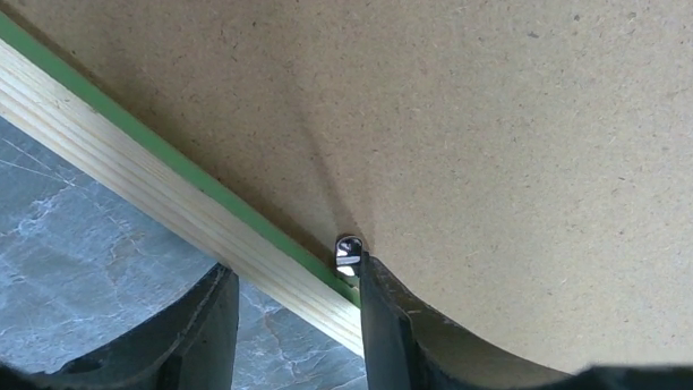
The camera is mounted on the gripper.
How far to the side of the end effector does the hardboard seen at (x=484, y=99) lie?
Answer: About 0.045 m right.
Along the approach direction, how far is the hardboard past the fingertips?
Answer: Roughly 0.014 m.
